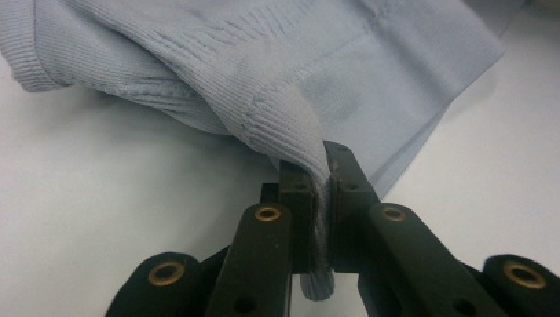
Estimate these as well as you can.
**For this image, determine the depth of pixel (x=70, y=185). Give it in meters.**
0.126m

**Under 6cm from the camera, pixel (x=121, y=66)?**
No

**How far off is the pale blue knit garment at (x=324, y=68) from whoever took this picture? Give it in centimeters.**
14.5cm

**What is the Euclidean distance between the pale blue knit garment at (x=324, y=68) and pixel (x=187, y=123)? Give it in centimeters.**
6.9cm

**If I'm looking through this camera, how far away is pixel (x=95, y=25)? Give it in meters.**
0.099m

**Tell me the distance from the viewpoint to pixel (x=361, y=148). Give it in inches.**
5.2in

